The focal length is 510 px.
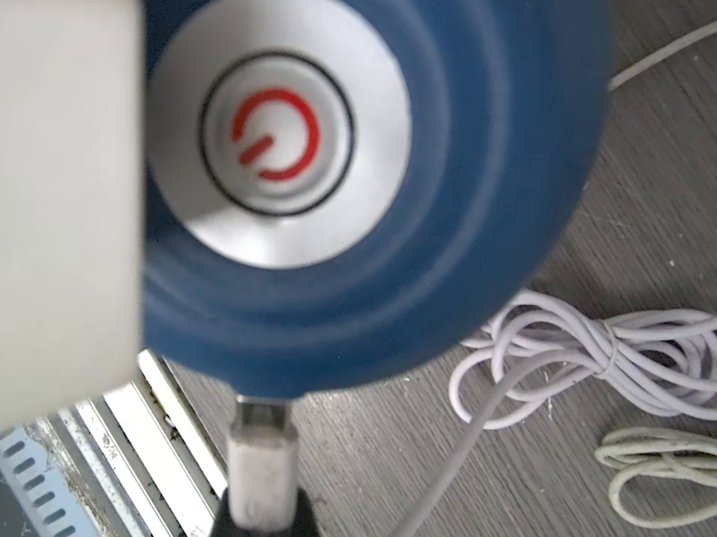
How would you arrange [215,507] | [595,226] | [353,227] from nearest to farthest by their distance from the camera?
[353,227], [595,226], [215,507]

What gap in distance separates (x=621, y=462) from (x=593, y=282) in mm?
77

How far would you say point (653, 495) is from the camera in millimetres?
255

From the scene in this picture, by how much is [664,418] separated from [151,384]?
0.24 m

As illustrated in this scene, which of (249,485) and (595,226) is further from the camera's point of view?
(595,226)

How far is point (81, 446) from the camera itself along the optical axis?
282mm

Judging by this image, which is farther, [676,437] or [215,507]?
[215,507]

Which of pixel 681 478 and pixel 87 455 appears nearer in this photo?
pixel 681 478

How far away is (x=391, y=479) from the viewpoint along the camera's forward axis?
26.6 cm

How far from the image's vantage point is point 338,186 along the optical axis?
6.3cm

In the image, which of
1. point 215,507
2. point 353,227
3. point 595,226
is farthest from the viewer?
point 215,507

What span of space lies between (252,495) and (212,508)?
23.3cm

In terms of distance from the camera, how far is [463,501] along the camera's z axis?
26.4 cm

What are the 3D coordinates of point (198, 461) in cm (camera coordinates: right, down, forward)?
(-9.0, 9.9, 27.7)

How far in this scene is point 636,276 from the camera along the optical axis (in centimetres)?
23.5

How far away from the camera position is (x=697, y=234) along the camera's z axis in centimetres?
23.0

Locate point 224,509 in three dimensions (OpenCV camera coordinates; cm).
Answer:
(-2.3, 3.8, 8.6)

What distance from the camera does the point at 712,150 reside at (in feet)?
0.73

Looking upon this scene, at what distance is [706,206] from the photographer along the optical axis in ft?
0.74

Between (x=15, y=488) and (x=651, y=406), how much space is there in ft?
1.12

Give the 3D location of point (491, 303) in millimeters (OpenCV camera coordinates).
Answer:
(16, 4, 69)

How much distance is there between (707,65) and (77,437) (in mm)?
347
